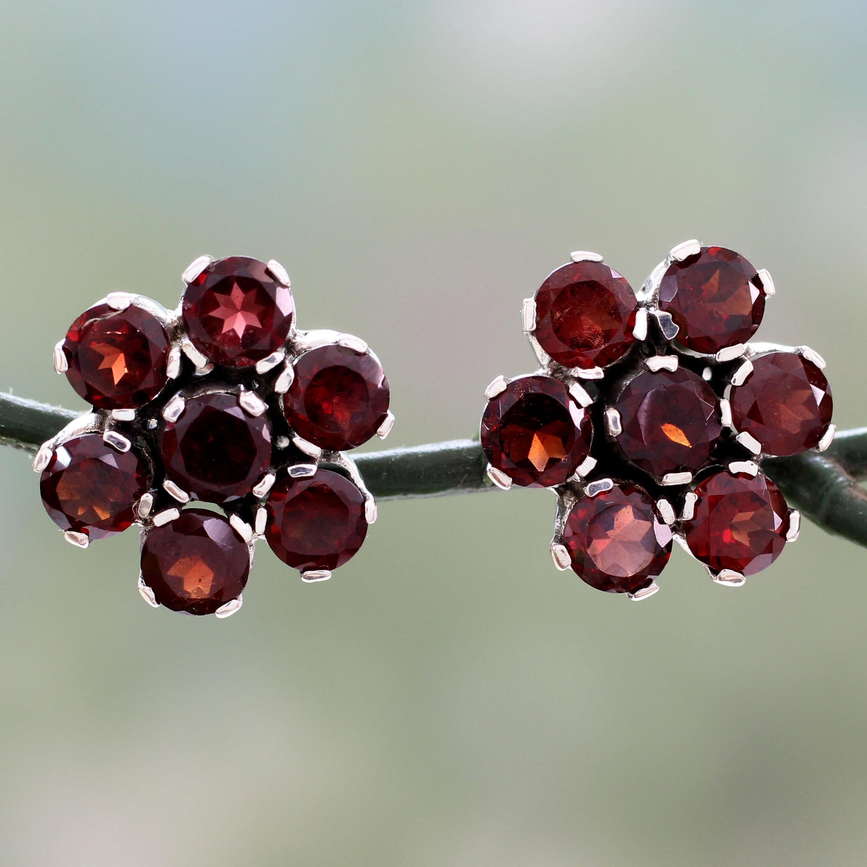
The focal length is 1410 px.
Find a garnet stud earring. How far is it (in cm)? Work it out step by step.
Pixel: (215, 435)
Opposite edges: (48, 440), (384, 435)
Apparent span = sqrt((384 - 48)^2 + (440 - 435)^2) = 336 px
Actual span: about 1.5 cm
Distance from the camera = focal length * actual span / apparent span = 1410 * 1.5 / 336 = 6.3 cm
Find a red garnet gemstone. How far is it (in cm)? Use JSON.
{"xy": [536, 431], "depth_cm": 6.5}
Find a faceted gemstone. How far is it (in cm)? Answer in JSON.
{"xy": [216, 448], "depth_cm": 6.4}
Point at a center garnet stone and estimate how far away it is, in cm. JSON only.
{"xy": [668, 421], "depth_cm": 6.5}
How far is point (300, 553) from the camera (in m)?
0.066
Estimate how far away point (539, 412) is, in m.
0.065
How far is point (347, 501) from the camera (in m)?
0.065
